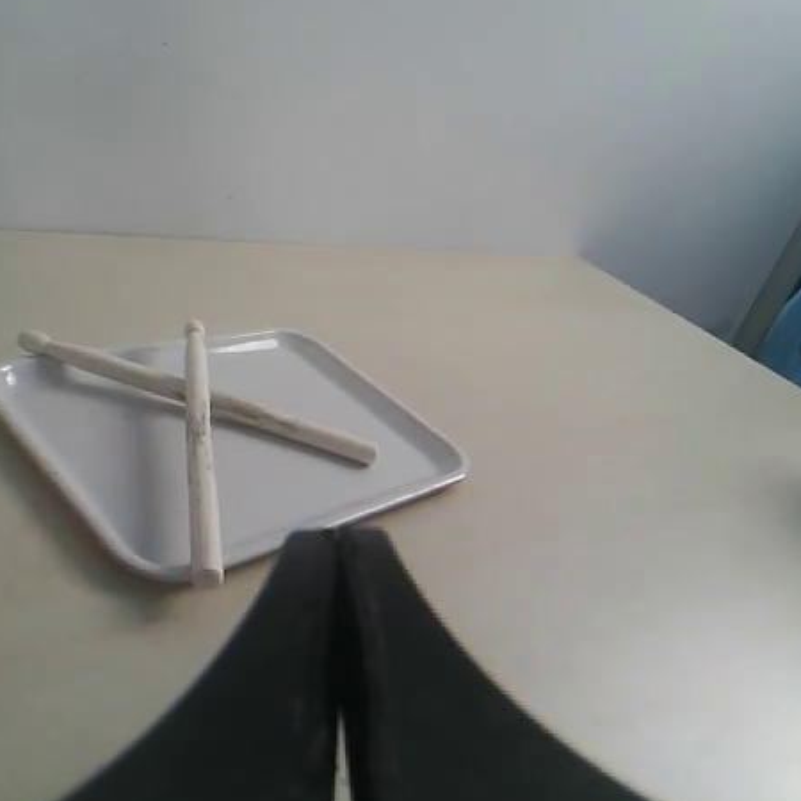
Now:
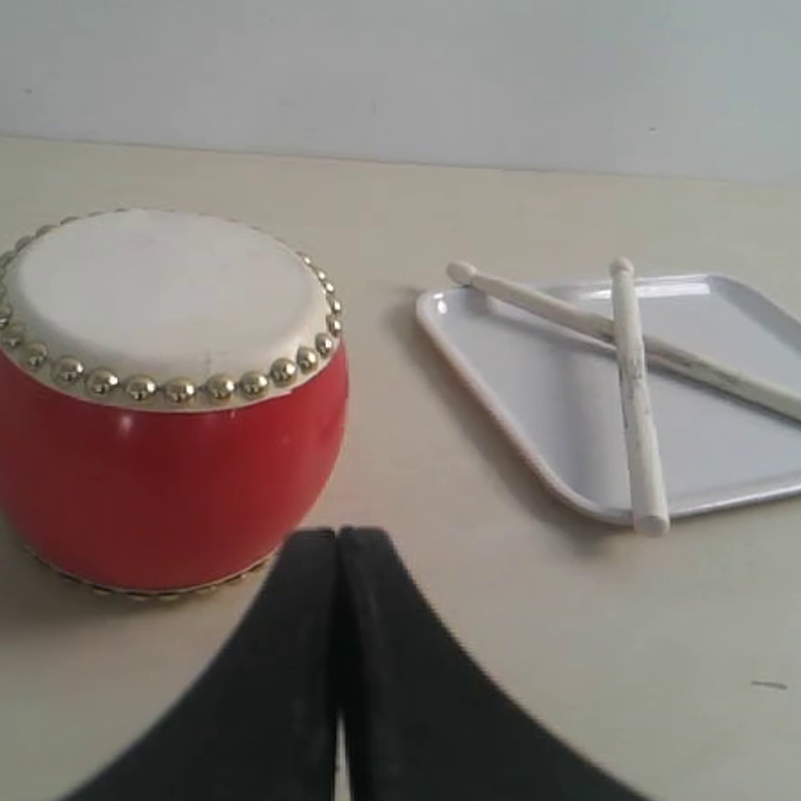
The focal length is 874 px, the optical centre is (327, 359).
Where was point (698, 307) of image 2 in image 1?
[268, 361]
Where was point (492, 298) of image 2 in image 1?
[68, 365]
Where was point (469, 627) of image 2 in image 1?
[19, 718]
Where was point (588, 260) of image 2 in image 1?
[169, 322]
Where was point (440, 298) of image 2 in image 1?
[8, 369]
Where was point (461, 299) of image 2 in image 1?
[34, 369]
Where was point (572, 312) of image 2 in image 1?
[146, 374]
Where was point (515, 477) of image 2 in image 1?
[81, 549]
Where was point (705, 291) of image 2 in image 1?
[274, 345]
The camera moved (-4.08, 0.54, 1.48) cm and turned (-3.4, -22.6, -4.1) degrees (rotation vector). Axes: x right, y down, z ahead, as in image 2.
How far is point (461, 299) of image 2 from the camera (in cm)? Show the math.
Match in image 1: (34, 369)
Lens distortion: small
Corrected for the turn = (34, 369) rotated by (3.4, 22.6, 4.1) degrees = (391, 309)
Disparity in x = 391 − 461 = -70 px
Pixels from centre = 391 − 327 = 64 px
Depth = (focal length × move right − pixels from centre × move ahead) ÷ disparity = (874 × (-4.08) − 64 × 1.48) ÷ (-70) = (-3565.92 − 94.72) ÷ (-70) = -3660.64 ÷ (-70) = 52.3 cm
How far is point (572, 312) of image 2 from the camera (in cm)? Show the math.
Match in image 1: (146, 374)
Lens distortion: small
Corrected for the turn = (146, 374) rotated by (3.4, 22.6, 4.1) degrees = (496, 321)
Disparity in x = 496 − 572 = -76 px
Pixels from centre = 496 − 327 = 169 px
Depth = (focal length × move right − pixels from centre × move ahead) ÷ disparity = (874 × (-4.08) − 169 × 1.48) ÷ (-76) = (-3565.92 − 250.12) ÷ (-76) = -3816.04 ÷ (-76) = 50.2 cm
